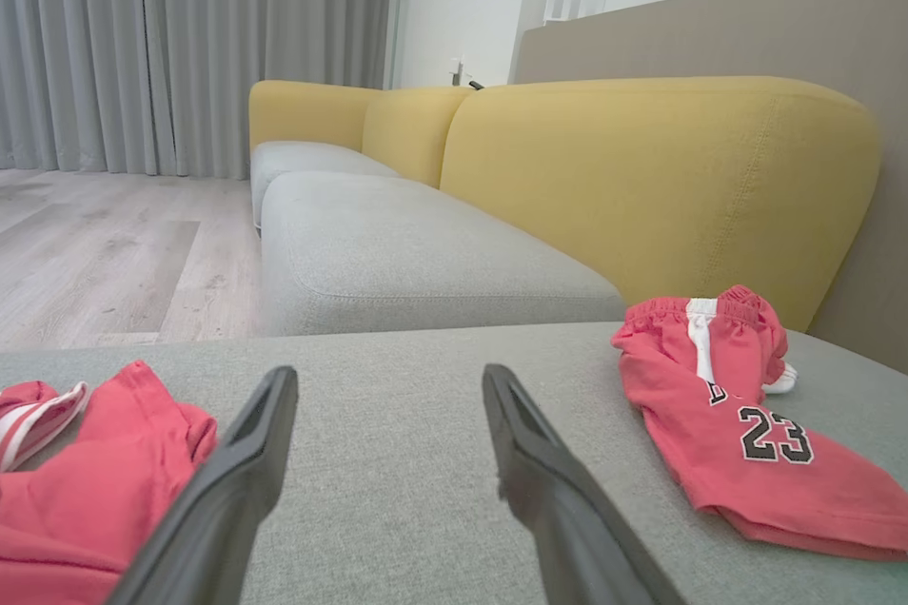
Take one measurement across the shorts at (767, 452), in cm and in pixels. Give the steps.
Physical size ≈ 20.3 cm
Edge pixels: (649, 300), (849, 557)
Size in the image = √((849 - 649)² + (557 - 300)²) = 326 px
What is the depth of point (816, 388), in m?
0.41
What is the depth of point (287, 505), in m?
0.22
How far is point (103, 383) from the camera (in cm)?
27.8
